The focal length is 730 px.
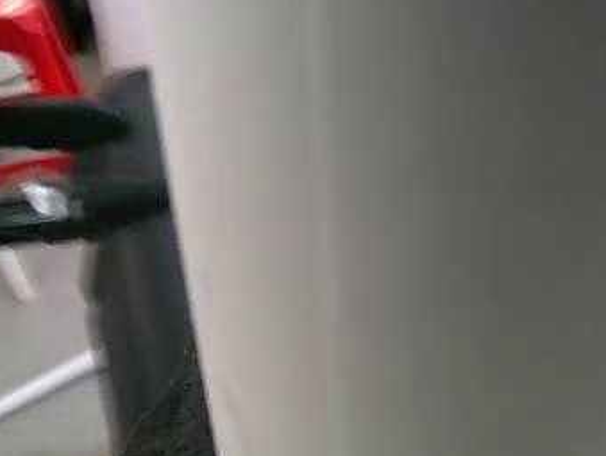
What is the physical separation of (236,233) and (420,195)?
0.049 feet

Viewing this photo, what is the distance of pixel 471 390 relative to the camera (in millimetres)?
49

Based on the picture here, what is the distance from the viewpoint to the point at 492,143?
0.043m

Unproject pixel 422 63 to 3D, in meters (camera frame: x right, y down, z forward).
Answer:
(0.007, -0.010, 0.042)

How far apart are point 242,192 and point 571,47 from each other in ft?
0.078

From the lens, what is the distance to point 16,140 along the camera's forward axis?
1.040 ft

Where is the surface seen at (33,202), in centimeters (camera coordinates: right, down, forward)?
(-10.8, -1.0, 30.1)

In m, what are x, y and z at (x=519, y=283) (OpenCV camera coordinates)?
(0.014, 0.004, 0.045)

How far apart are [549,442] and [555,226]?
1.7cm

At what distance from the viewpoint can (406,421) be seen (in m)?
0.051

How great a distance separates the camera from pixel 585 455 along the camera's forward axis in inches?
1.96

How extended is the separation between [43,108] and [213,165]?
302mm

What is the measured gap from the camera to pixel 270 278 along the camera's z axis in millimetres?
53

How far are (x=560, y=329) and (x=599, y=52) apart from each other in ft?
0.058

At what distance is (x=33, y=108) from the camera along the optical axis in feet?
1.070

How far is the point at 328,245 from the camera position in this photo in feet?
0.160

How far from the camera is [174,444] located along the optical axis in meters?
0.071
